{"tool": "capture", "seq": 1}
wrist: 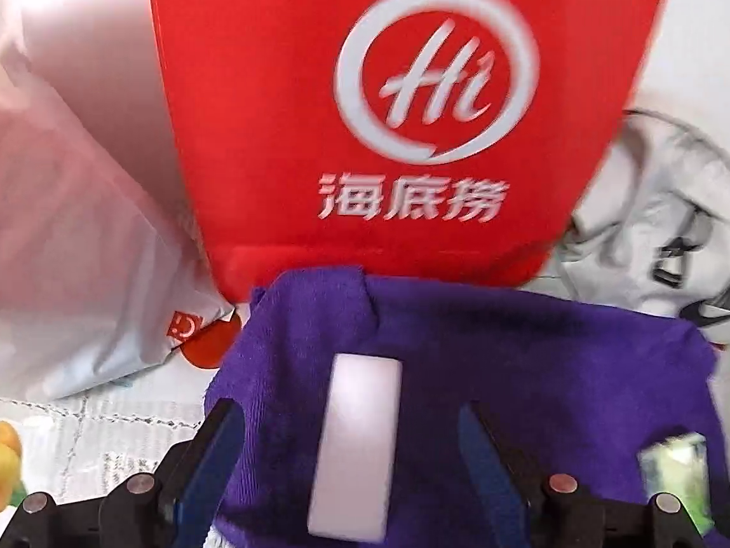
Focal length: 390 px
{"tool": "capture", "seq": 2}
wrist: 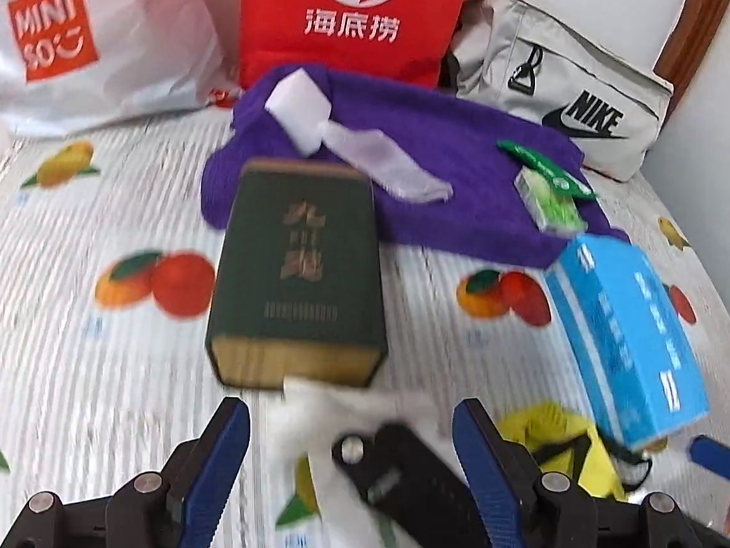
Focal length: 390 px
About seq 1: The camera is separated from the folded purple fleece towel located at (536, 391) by 23.0 cm.
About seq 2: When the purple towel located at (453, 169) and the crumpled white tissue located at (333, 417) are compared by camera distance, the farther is the purple towel.
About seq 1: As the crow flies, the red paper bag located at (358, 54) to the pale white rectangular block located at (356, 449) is 15.8 cm.
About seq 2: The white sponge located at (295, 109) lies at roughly 28.0 cm from the camera.
